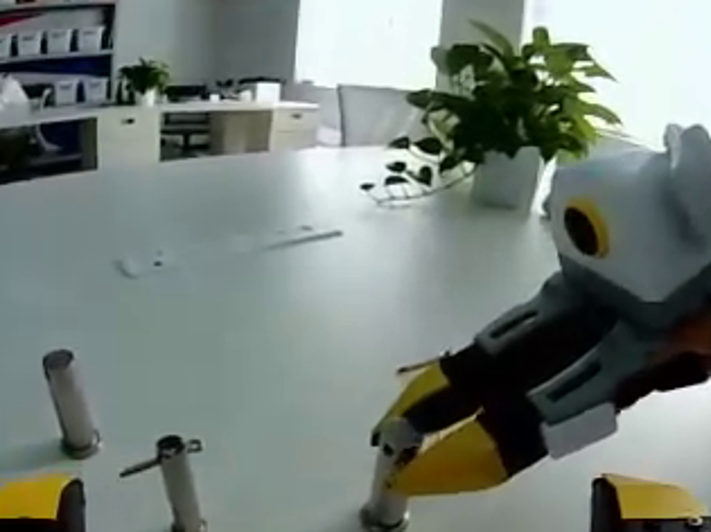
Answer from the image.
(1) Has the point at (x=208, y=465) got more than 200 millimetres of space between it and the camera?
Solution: yes
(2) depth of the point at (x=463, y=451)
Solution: I'd say 184 millimetres.
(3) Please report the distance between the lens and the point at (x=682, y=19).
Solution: Estimated at 1764 millimetres.
